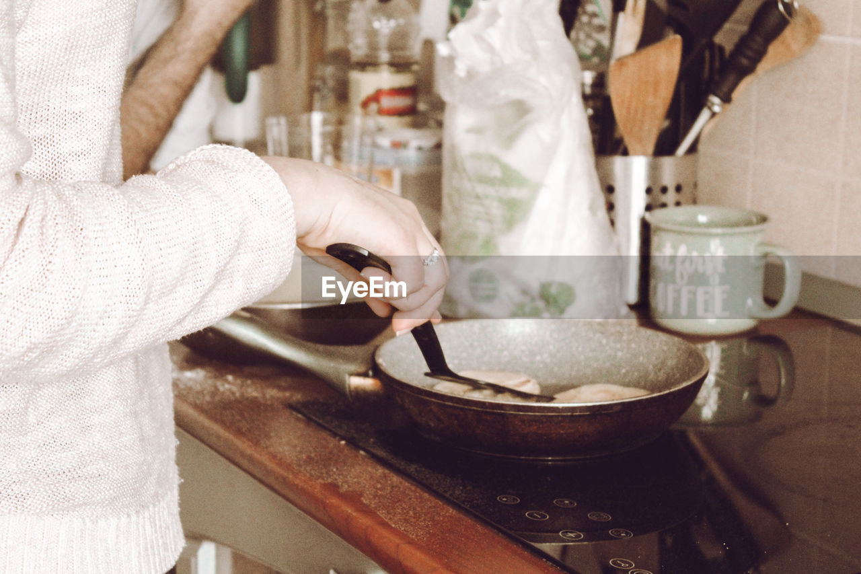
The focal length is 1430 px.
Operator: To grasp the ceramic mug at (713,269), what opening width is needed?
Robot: 0.12 m
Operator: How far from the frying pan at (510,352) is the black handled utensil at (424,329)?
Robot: 0.13 m
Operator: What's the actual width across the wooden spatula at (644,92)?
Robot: 0.06 m
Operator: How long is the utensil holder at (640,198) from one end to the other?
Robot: 0.14 m
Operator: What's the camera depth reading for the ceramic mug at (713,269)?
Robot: 1.28 m
